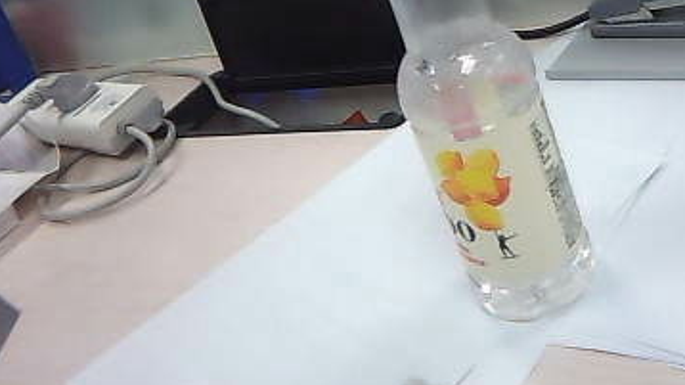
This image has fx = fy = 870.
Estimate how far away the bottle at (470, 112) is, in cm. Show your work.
True size: about 5.9 cm
Opposite edges: (413, 130), (539, 91)
Size in pixels = sqrt((539 - 413)^2 + (130 - 91)^2) = 132 px
Distance = focal length * true size / size in pixels = 870 * 5.9 / 132 = 38.9 cm
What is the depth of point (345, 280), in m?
0.496
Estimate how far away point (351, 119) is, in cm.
67.9
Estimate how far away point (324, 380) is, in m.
0.433
